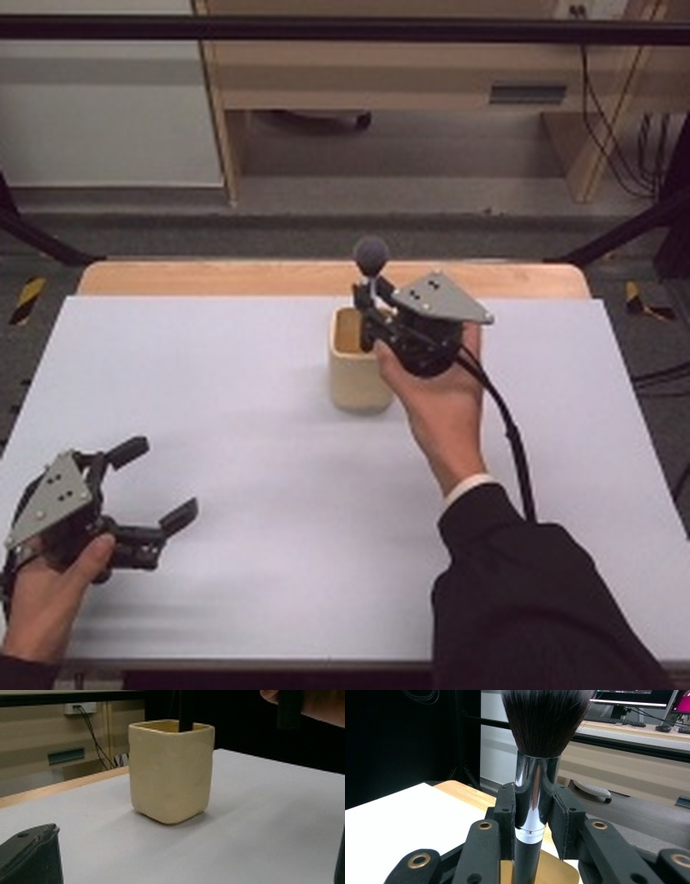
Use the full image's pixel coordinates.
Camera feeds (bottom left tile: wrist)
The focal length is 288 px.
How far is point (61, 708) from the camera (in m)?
1.428
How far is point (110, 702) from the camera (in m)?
1.598
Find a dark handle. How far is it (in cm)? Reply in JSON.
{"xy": [186, 693], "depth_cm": 31.7}
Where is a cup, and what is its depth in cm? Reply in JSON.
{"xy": [171, 770], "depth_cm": 31.0}
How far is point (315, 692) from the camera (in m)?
0.289
